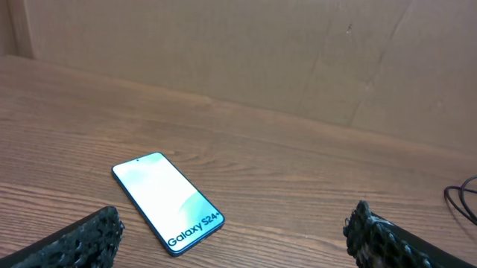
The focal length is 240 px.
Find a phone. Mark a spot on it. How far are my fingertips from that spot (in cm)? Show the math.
Where the fingertips would meet: at (236, 219), depth ~ 9.5 cm
Phone: at (182, 217), depth ~ 28.1 cm
Ahead = object depth - fingertip depth = 28.1 - 9.5 = 18.6 cm
Right of the fingertips ~ -6.4 cm
Down from the fingertips ~ 6.2 cm
Straight-line distance = sqrt(ahead**2 + right**2 + down**2) = sqrt(18.6**2 + (-6.4)**2 + 6.2**2) = 20.6 cm
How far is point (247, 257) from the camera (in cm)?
26.5
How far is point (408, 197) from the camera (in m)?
0.423
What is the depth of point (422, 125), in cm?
64.1
